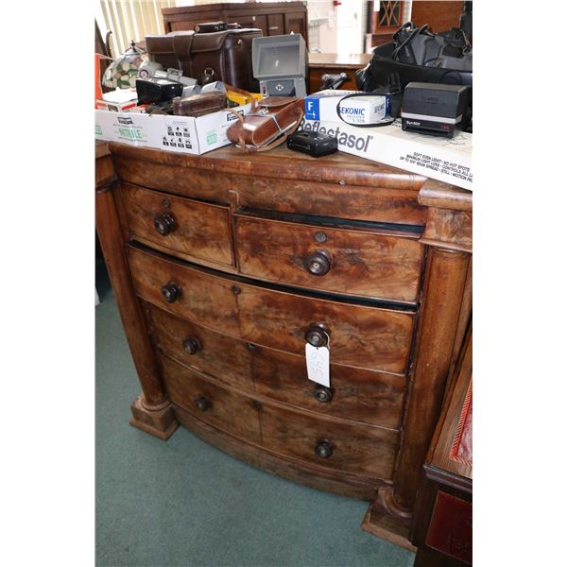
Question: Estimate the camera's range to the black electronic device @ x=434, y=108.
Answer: That's 1.298 m.

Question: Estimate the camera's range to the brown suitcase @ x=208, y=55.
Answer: That's 1.813 m.

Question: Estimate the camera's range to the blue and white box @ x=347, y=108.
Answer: That's 1.424 m.

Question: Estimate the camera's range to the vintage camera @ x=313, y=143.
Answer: That's 1.419 m.

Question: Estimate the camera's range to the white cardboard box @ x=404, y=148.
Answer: That's 1.306 m.

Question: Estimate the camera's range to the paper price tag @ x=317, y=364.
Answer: That's 1.629 m.

